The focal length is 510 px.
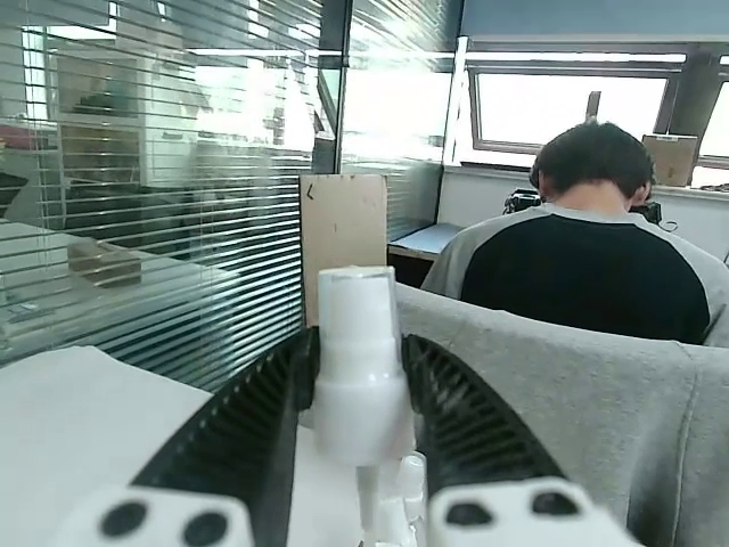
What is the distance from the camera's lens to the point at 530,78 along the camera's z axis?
7.276 ft

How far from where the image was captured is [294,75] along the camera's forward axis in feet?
4.151

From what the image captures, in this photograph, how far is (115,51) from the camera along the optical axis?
2.804 feet

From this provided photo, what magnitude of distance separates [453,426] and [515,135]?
236.6 centimetres

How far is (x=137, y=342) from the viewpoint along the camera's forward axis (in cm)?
97.7

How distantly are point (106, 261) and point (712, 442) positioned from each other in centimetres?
90.5

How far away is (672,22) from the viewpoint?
1.887m

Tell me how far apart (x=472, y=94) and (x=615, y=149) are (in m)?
1.640

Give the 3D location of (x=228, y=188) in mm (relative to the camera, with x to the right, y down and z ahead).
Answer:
(-323, -187, 1129)

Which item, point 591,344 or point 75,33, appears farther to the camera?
point 75,33

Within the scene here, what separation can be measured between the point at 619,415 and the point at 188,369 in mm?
888

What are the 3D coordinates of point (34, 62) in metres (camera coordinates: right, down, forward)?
(-0.495, -0.308, 0.744)

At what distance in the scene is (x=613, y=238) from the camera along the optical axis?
752mm

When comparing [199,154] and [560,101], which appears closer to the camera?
[199,154]

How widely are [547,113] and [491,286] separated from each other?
5.584ft

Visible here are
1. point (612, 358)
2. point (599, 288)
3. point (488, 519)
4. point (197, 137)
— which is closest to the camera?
point (488, 519)

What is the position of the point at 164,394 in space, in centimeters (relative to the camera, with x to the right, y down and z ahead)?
(-28.2, 16.2, 69.0)

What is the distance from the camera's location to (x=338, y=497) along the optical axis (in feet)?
1.716

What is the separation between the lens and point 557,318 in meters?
0.742

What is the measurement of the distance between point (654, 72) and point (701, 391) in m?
1.970

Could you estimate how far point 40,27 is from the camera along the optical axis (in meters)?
0.740

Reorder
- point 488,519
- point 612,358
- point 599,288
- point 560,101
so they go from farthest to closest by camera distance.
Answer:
1. point 560,101
2. point 599,288
3. point 612,358
4. point 488,519

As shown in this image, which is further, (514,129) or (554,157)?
(514,129)
